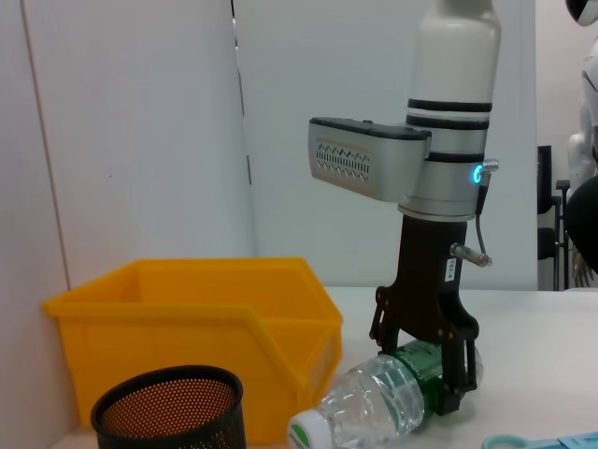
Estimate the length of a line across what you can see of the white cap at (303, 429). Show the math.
Real size ≈ 2.9 cm
Endpoints: (288, 429), (330, 429)
Apparent size = 330 - 288 = 42 px
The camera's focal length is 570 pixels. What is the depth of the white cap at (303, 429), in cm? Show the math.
Depth = focal length · real size / apparent size = 570 · 2.9 / 42 = 39.4 cm
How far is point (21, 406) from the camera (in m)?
0.450
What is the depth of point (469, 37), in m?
0.371
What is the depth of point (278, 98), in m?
0.820
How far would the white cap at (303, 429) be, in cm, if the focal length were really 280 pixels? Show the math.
Depth = focal length · real size / apparent size = 280 · 2.9 / 42 = 19.3 cm
